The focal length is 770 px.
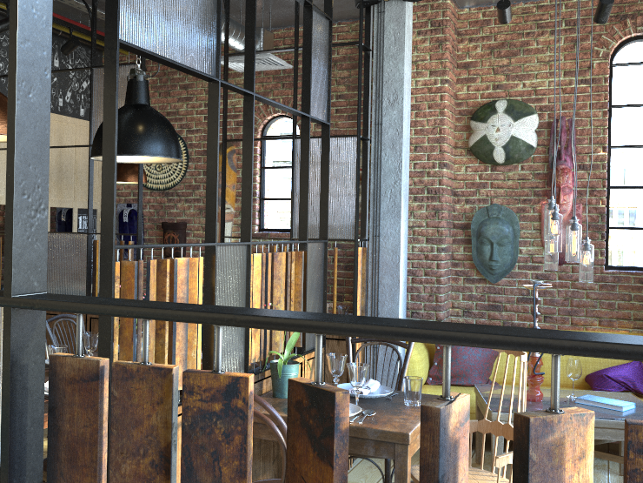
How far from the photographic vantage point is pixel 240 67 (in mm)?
6578

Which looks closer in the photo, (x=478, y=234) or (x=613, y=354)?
(x=613, y=354)

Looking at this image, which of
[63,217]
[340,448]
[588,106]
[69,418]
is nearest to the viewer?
[340,448]

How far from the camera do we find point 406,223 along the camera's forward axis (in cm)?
524

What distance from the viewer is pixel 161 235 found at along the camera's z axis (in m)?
7.42

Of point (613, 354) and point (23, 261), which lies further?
point (23, 261)

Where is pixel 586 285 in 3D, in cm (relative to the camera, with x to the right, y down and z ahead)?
(200, 34, 620)

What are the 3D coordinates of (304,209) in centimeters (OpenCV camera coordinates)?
(-9, -17, 409)

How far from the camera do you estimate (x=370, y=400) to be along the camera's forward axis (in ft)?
11.5

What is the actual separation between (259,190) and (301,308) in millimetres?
3276

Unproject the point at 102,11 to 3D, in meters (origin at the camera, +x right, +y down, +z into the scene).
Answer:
(-1.75, -1.83, 5.91)

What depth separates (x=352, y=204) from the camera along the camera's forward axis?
4.96 meters

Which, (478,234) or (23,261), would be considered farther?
(478,234)

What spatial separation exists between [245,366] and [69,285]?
2.80 m

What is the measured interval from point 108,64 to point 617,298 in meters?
4.83

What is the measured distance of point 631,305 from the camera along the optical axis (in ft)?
20.0

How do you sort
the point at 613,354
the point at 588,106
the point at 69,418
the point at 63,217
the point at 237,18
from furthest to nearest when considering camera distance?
the point at 63,217 > the point at 237,18 > the point at 588,106 > the point at 69,418 > the point at 613,354

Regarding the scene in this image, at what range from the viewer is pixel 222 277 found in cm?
318

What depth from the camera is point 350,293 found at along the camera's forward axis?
268 inches

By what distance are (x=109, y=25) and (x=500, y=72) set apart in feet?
15.0

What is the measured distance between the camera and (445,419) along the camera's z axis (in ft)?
1.84

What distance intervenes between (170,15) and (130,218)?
194 inches

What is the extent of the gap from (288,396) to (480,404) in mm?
4497
